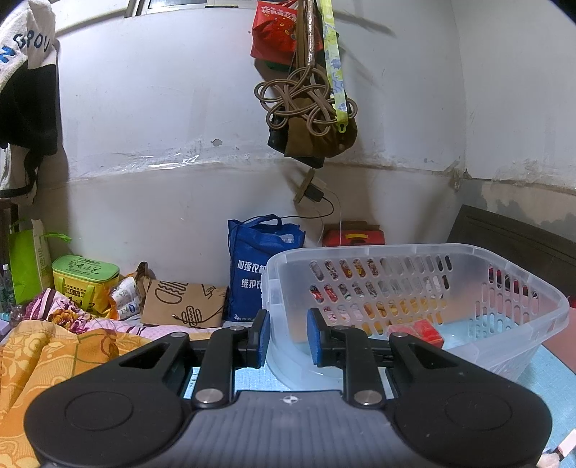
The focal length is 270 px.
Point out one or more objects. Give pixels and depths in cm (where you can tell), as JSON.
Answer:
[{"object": "blue bag", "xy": [259, 266]}, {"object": "brown paper bag", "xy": [184, 302], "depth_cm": 93.1}, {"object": "basket", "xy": [414, 284], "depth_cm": 29.5}, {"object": "red box", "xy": [418, 331]}, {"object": "green box", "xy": [85, 277], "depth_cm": 75.2}, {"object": "orange cloth", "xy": [43, 356]}]

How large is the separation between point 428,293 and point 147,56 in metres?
1.131

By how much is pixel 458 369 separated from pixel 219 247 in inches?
38.68

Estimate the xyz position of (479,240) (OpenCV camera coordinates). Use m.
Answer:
(0.886, -0.074, 1.008)

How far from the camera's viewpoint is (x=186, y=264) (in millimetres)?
983

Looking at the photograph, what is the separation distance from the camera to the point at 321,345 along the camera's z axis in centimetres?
10.2

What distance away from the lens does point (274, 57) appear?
0.712m

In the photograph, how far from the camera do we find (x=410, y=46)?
871 millimetres

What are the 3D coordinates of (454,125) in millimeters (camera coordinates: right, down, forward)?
(840, -659, 1035)

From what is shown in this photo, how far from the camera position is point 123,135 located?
2.551ft

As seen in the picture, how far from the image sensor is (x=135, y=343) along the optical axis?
2.156ft

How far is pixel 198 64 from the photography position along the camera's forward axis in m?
0.755

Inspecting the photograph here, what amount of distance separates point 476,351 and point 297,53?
0.878 meters

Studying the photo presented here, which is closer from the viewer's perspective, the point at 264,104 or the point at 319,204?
the point at 264,104

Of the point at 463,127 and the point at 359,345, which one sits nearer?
the point at 359,345

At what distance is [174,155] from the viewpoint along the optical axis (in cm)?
85.3

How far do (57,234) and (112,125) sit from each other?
18.69 inches

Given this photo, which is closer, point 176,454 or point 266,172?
point 176,454
